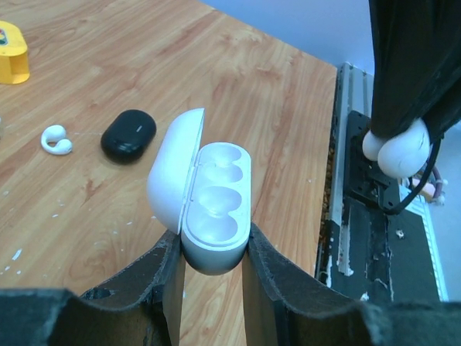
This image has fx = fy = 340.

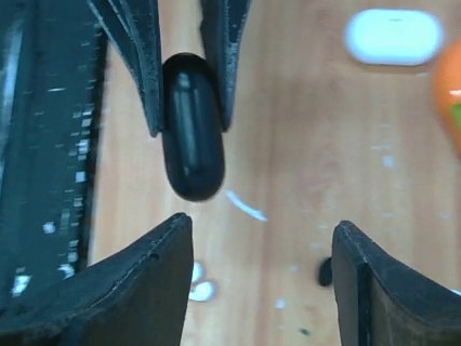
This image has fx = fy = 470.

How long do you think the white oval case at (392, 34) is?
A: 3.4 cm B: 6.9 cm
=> B
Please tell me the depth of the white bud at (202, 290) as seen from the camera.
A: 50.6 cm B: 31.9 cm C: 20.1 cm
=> B
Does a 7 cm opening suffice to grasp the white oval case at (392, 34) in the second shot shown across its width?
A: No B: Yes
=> B
